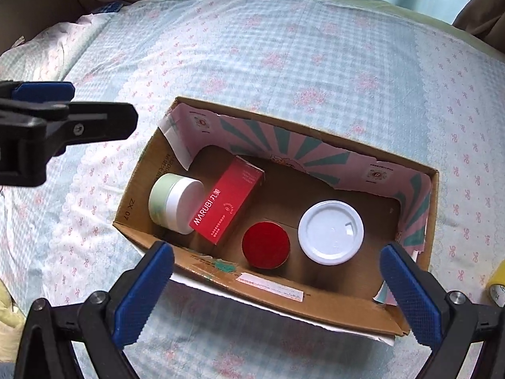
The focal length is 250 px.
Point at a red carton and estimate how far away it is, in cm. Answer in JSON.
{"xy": [215, 215], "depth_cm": 27.6}
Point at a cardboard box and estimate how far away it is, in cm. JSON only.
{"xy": [309, 166], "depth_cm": 30.0}
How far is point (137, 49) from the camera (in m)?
0.50
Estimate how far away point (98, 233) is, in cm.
32.0
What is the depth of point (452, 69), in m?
0.38
